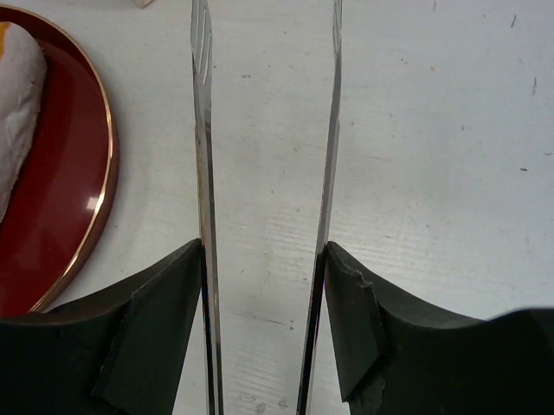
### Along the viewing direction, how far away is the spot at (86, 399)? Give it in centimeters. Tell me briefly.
Maybe 6.5 cm.

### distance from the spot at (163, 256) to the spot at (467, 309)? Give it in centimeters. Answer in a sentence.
My estimate is 21.6 cm.

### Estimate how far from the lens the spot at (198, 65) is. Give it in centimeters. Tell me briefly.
Roughly 28.6 cm from the viewpoint.

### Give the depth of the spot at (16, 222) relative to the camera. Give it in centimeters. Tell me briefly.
About 26.6 cm from the camera.

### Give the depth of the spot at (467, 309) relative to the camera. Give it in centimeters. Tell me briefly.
About 22.5 cm from the camera.

